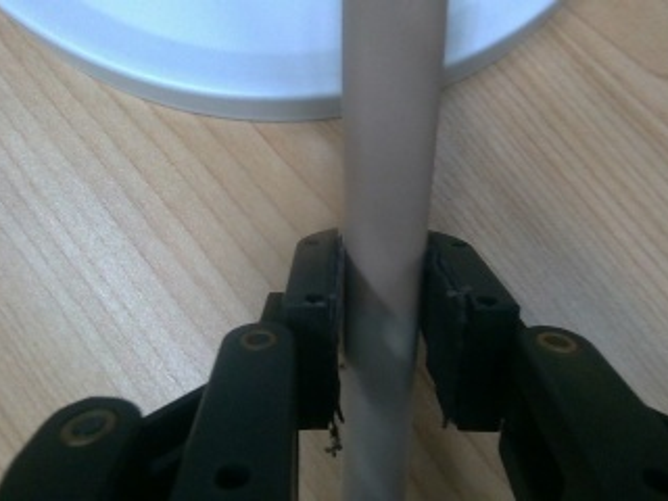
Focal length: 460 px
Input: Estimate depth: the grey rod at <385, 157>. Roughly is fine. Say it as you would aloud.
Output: Seven centimetres
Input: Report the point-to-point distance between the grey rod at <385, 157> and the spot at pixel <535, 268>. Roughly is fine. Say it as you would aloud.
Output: Seven centimetres
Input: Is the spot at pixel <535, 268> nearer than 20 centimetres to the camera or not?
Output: Yes
